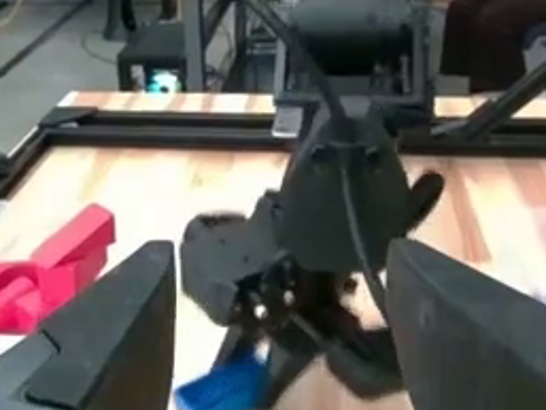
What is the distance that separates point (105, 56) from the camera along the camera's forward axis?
4007 millimetres

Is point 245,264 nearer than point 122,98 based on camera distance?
Yes

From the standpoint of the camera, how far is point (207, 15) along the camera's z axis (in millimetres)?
2250

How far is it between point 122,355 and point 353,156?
254mm

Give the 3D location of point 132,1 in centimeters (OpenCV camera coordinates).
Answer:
(-90.1, -130.4, 426.4)

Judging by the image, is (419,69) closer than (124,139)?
Yes

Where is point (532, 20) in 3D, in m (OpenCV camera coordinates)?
(0.939, -0.676, 2.541)

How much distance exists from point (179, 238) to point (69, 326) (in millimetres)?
595

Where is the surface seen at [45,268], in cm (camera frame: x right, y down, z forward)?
(-17.0, 4.7, 50.5)

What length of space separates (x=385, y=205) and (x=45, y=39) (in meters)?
4.465

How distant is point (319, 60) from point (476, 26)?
242.9 cm

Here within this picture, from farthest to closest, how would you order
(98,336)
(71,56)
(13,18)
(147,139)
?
(13,18), (71,56), (147,139), (98,336)

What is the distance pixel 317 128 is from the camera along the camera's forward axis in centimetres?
32.1

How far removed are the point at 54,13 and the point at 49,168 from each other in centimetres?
445.9

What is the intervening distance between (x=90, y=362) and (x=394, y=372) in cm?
33.2

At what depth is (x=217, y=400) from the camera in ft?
1.467

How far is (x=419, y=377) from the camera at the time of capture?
0.096 meters

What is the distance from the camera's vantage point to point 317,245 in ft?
1.087

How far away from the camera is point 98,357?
0.067 metres

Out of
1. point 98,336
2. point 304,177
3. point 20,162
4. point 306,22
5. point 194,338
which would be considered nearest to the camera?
point 98,336

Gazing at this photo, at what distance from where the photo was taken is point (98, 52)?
4055 mm

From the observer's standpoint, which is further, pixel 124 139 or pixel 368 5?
pixel 124 139

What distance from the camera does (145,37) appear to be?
2581mm
